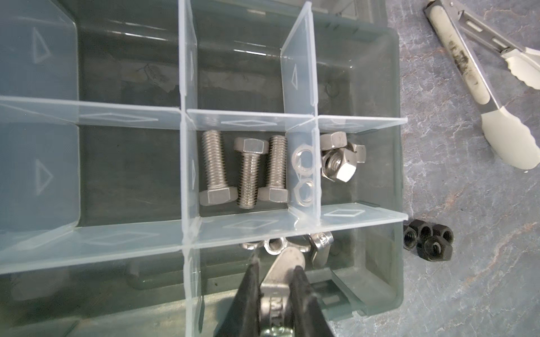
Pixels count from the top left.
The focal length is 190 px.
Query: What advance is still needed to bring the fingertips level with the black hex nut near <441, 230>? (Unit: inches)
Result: Along the tool axis, the black hex nut near <441, 230> sits beyond the tool tip by 3.6 in.
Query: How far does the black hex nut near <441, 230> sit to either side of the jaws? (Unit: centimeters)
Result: The left-right offset of the black hex nut near <441, 230> with respect to the end effector is 18.3 cm to the right.
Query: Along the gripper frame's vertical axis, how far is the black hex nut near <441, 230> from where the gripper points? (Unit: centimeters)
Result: The TCP, moving up or down in the gripper frame to center on the black hex nut near <441, 230>, needs to go 6.3 cm down.
